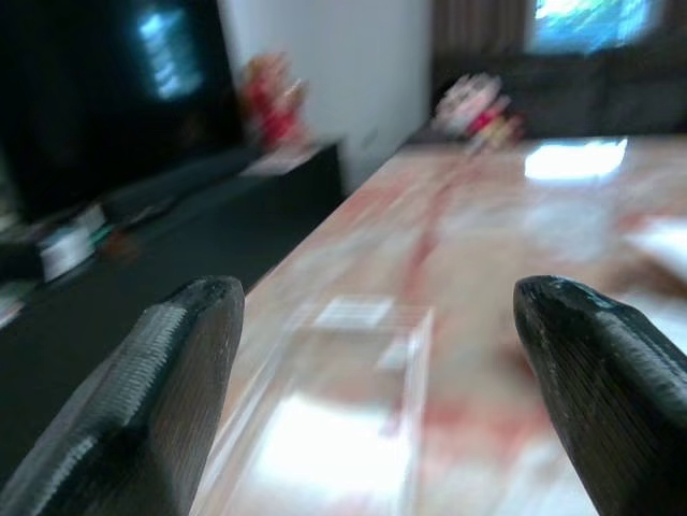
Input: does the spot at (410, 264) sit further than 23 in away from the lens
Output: No.
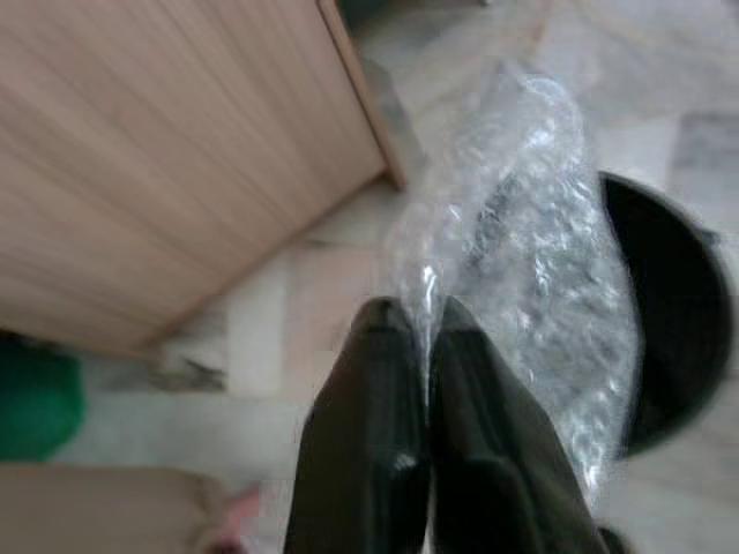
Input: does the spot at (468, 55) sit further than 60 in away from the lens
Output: No.
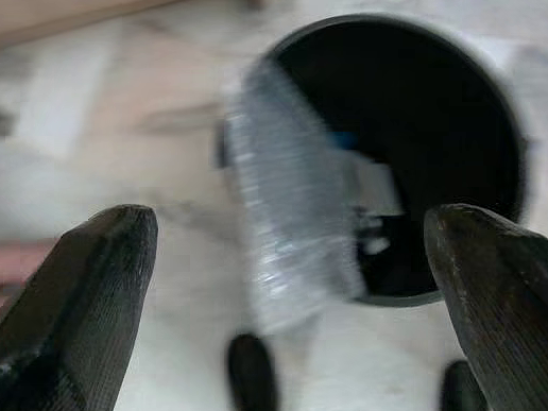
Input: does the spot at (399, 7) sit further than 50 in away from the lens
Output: No.
